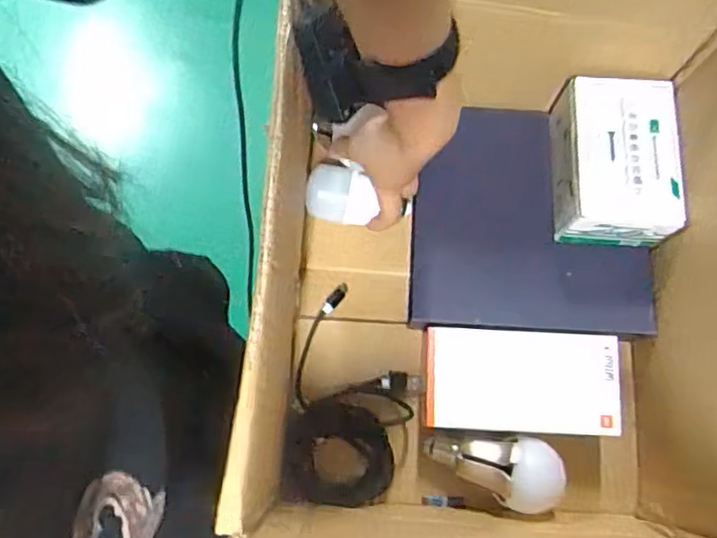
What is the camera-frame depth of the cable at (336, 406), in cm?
52.3
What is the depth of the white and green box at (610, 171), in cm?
50.6
